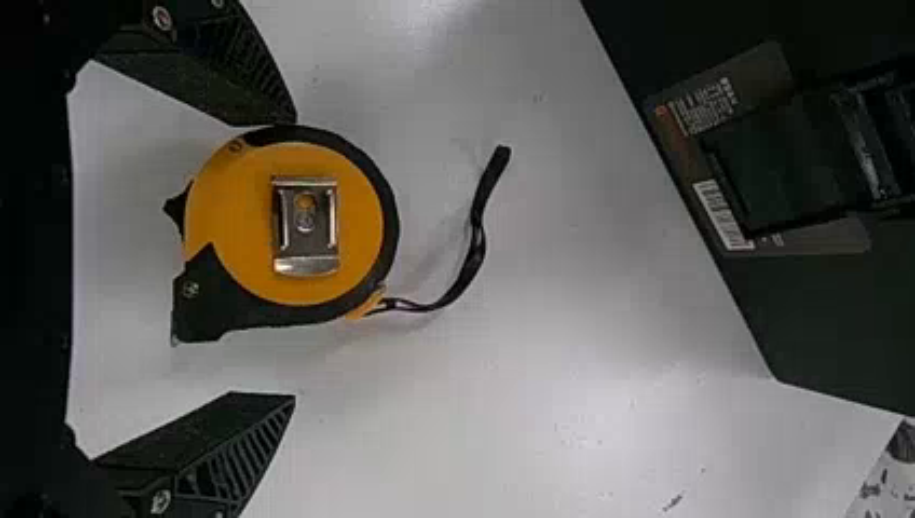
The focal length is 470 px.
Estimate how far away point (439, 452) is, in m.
0.22
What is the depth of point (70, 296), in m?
0.09
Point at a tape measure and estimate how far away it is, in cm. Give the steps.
Pixel: (283, 212)
Edge pixels: (327, 133), (351, 319)
Apparent size = sqrt((351 - 327)**2 + (319 - 133)**2) = 188 px
Real size ~ 7.0 cm
Distance = focal length * real size / apparent size = 470 * 7.0 / 188 = 17.5 cm
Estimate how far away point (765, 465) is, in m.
0.32
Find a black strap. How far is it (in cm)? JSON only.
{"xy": [391, 305], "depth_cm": 20.6}
